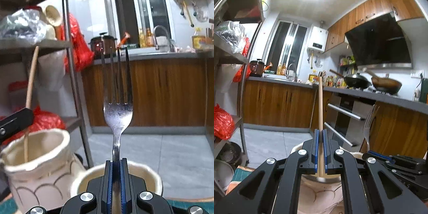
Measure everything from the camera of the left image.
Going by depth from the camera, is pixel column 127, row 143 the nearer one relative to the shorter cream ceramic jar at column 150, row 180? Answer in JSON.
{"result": false}
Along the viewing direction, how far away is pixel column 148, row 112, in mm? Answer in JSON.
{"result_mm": 1521}
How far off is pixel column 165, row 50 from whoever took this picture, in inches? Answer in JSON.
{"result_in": 67.2}
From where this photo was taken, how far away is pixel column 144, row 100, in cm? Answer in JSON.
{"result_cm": 150.3}
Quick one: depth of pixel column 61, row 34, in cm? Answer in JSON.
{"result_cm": 114.8}
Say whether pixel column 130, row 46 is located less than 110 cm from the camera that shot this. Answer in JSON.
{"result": false}
